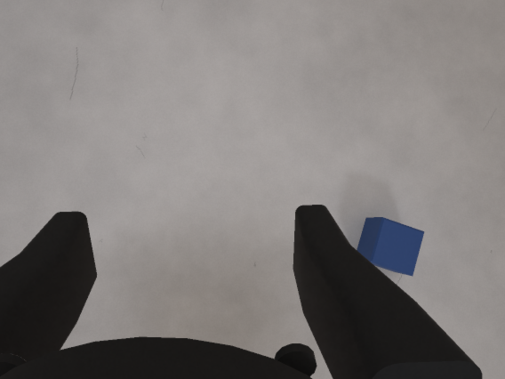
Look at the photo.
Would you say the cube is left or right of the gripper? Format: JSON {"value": "right"}
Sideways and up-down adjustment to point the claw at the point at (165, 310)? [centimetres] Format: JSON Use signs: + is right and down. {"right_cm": -3.2, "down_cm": 13.6}
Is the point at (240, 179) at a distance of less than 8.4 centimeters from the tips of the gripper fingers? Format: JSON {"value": false}
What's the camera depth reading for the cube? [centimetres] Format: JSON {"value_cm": 27.8}
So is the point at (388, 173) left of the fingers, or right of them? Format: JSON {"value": "right"}
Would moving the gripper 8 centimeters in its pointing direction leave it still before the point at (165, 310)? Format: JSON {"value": true}
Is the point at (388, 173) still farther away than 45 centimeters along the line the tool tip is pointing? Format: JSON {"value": false}
